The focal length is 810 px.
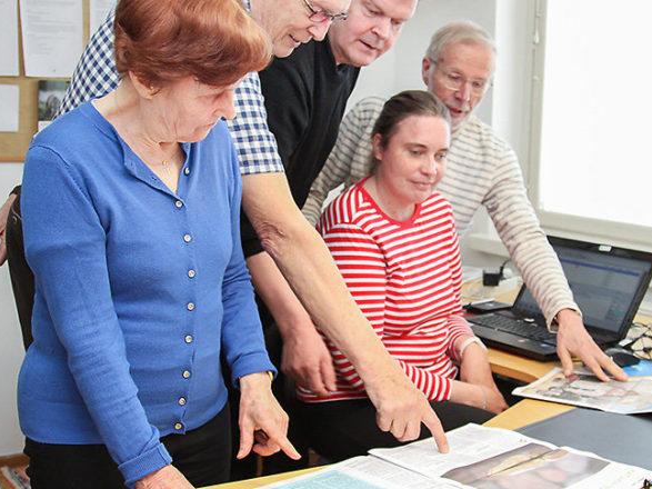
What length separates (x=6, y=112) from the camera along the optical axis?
2957 millimetres

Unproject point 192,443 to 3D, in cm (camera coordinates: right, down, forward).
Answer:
(-21, 32, 132)

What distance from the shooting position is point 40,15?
2.94 meters

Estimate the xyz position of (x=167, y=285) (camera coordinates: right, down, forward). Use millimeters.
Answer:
(-232, 59, 1200)

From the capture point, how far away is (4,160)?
299 centimetres

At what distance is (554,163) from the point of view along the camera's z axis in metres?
3.23

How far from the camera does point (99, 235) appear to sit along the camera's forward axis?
111 cm

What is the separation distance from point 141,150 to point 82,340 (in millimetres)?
287

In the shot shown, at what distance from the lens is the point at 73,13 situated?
2981 mm

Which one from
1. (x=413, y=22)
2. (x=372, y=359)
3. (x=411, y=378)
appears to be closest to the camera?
(x=372, y=359)

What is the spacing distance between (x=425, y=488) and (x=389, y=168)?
0.94 meters

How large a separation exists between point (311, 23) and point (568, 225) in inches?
76.5

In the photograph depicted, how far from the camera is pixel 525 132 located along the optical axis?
3.32 meters

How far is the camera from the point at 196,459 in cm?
134

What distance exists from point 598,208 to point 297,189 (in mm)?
1533

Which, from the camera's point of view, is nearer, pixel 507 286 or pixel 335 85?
pixel 335 85

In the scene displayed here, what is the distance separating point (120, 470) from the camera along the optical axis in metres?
1.11

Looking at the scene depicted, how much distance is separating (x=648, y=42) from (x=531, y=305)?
3.77 feet

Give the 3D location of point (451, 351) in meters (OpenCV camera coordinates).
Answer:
(0.31, 0.27, 2.02)

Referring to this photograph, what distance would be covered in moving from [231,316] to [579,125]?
7.12 ft

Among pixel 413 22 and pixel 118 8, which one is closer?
pixel 118 8

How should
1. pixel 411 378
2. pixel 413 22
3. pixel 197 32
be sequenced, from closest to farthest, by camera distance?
pixel 197 32, pixel 411 378, pixel 413 22

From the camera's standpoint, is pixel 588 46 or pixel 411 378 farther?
pixel 588 46
